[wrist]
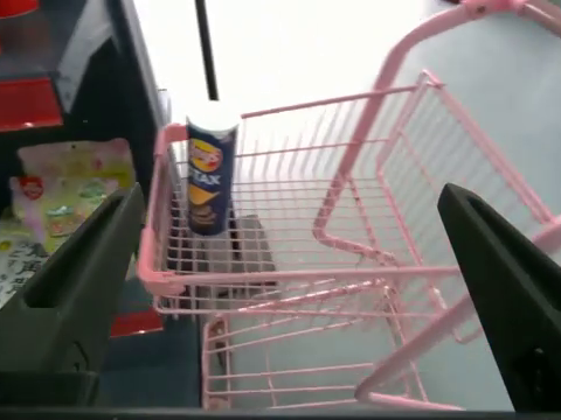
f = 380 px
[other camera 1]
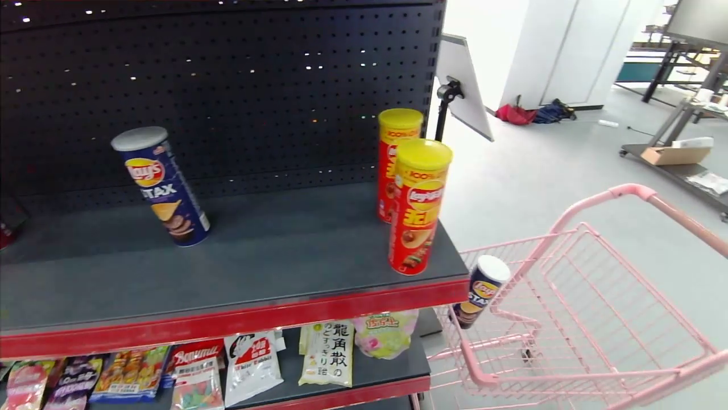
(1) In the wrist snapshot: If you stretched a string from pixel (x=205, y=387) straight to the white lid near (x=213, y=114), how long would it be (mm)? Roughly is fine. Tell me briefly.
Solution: approx 692 millimetres
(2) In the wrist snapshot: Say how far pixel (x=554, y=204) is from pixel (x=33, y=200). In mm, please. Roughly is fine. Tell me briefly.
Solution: approx 1784 millimetres
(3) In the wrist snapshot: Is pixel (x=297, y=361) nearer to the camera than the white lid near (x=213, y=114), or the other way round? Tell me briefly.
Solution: The white lid near (x=213, y=114) is the nearer one.
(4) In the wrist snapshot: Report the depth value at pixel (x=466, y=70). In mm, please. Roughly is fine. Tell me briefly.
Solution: Maybe 2282 millimetres.
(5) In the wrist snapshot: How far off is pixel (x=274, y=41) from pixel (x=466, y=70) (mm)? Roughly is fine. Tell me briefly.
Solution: Best guess: 1163 millimetres.
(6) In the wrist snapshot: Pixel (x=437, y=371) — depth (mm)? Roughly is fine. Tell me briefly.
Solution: Roughly 1050 millimetres.
